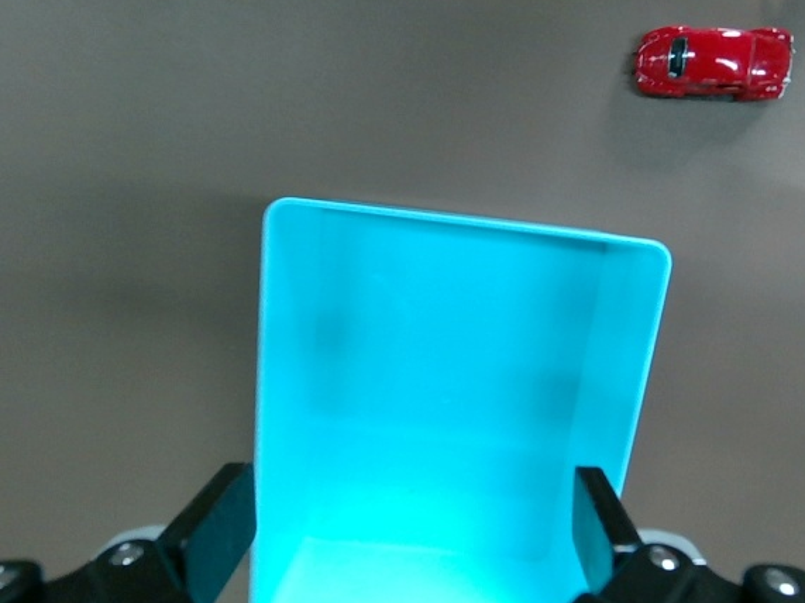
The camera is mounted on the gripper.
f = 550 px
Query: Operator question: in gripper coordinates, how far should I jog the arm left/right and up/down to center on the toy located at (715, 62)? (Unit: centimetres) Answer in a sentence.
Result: The alignment correction needed for the toy located at (715, 62) in the gripper's frame is 18.5 centimetres to the right and 18.0 centimetres up.
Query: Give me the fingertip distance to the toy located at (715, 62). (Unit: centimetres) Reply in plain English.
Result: Straight-line range from the fingertips to the toy located at (715, 62): 33.5 centimetres.
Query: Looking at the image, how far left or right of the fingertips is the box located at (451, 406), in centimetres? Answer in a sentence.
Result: The lateral move that lines the hand up with the box located at (451, 406) is 1.1 centimetres to the right.
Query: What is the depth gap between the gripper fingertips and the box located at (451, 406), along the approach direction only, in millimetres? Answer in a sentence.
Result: Along the tool axis, the box located at (451, 406) sits beyond the tool tip by 280 millimetres.
